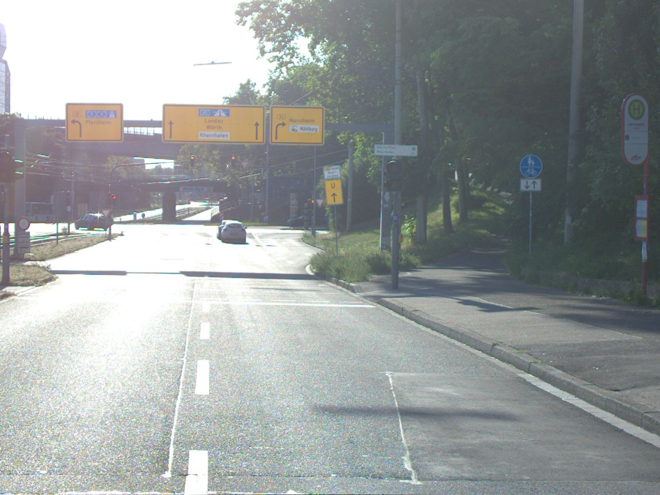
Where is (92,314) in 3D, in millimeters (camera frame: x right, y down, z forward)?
(-3845, 1068, 22791)

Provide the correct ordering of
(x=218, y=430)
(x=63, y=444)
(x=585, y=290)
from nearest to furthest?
(x=63, y=444) → (x=218, y=430) → (x=585, y=290)

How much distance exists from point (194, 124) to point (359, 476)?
5386 cm

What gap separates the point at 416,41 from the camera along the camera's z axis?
207 feet

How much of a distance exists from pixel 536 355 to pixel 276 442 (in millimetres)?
6807

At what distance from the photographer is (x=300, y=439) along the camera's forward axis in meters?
9.85

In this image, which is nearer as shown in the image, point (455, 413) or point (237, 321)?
point (455, 413)

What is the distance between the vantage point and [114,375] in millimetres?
13606

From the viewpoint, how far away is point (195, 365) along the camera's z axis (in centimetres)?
1483

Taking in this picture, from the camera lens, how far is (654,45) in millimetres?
27423

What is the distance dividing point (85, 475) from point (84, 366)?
20.1 ft

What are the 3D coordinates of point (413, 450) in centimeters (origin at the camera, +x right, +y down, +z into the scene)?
(57, 137, 962)

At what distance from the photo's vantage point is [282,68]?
6342cm

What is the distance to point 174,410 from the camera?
1110 cm

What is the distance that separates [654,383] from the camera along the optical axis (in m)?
13.0

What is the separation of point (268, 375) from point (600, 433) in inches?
165

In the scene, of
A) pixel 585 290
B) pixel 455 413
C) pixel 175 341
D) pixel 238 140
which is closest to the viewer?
pixel 455 413

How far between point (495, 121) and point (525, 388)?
24.4 m

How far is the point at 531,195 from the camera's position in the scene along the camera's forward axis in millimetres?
42155

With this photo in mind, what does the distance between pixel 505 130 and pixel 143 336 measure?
2080cm

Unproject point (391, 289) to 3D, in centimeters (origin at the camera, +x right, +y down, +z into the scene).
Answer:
(145, 97, 3325)

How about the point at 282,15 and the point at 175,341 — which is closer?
the point at 175,341

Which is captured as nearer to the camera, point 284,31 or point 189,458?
point 189,458
